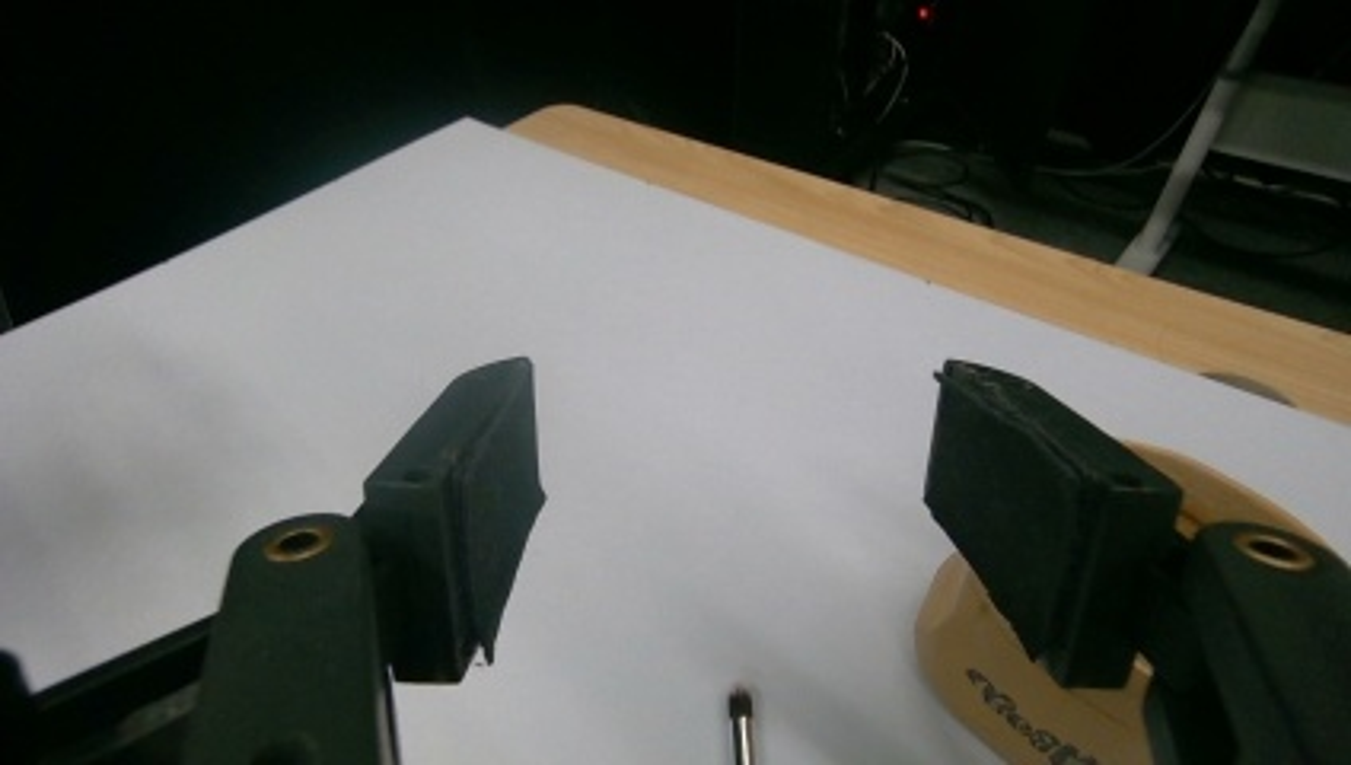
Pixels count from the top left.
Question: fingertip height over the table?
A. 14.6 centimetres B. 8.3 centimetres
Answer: A.

